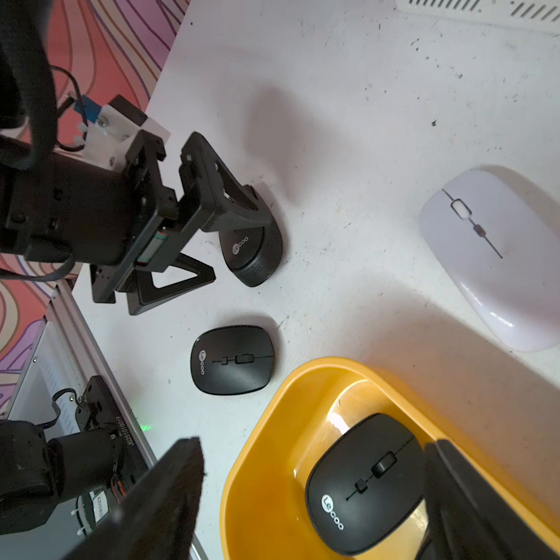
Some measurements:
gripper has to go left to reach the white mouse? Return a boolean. false
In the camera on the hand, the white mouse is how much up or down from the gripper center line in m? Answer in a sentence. The vertical component of the white mouse's offset from the gripper axis, in the wrist image, is 0.005 m up.
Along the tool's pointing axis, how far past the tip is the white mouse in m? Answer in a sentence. To be level with the white mouse, the gripper must still advance 0.111 m.
